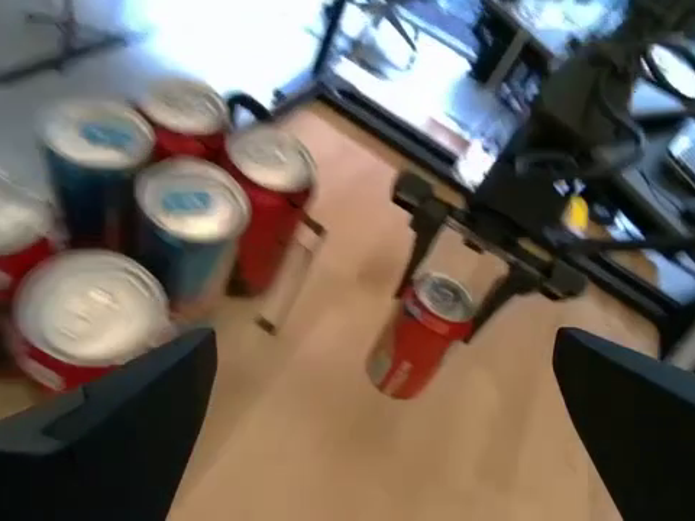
The distance between the lens and point <58, 414> is six centimetres.
The straight-line distance between point <201, 115> and point <58, 414> is twenty-six centimetres.
From the camera's viewpoint, the farther of point <49, 280> and point <201, 115> is point <201, 115>.
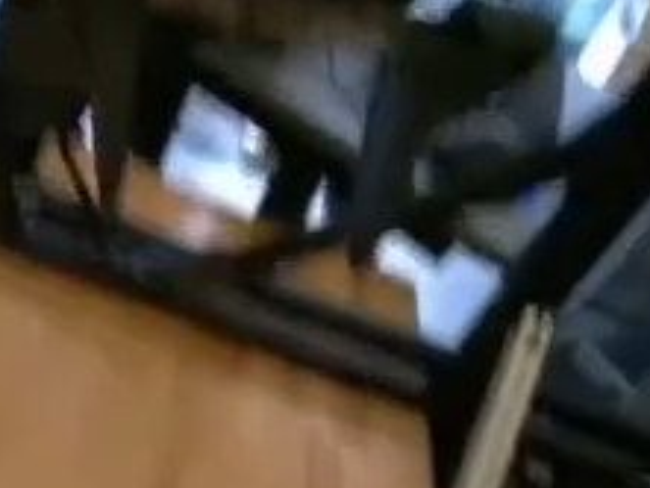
The distance between the lens and point <89, 442> is fifty-three centimetres.
The straight-line distance between point <89, 442> and point <248, 271> is seventeen centimetres.
From the camera's viewpoint, the farther of point <248, 271> and point <504, 248> is point <504, 248>.
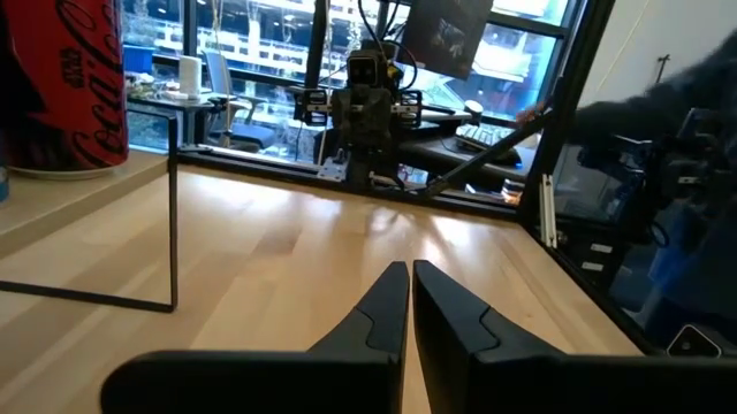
The distance between the lens and point <571, 323> is forty-five centimetres.
The straight-line distance between point <91, 153> and point <259, 138> is three hundred two centimetres.
From the camera's viewpoint, the farther of point <397, 234> and point <91, 153> is point <397, 234>.
